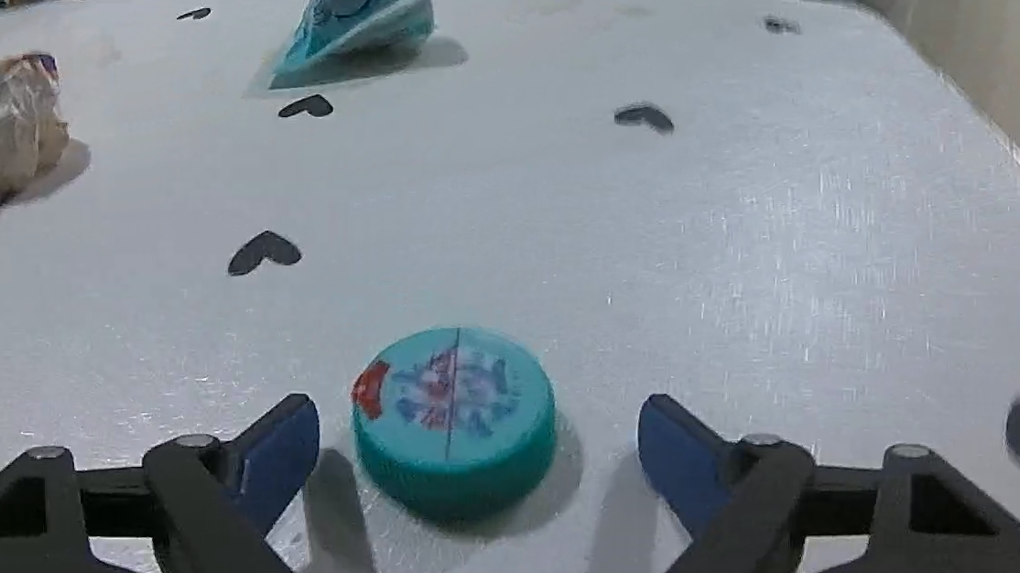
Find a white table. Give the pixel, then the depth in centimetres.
(x=756, y=221), 24 centimetres
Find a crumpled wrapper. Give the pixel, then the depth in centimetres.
(x=12, y=128), 26 centimetres
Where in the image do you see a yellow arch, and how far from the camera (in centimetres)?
The camera can't see the yellow arch from here.
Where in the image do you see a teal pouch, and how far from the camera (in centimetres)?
(x=358, y=23), 34 centimetres
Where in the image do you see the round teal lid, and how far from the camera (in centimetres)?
(x=454, y=423), 15 centimetres
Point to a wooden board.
I can't see the wooden board here.
